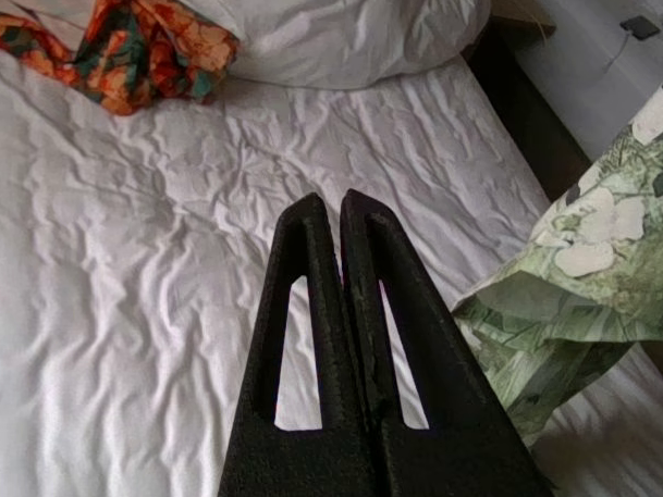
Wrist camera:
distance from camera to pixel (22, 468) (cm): 64.3
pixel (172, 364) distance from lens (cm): 78.5
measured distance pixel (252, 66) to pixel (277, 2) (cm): 11.4
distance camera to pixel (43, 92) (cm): 100.9
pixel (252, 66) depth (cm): 118.9
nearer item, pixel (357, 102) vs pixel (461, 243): pixel (461, 243)
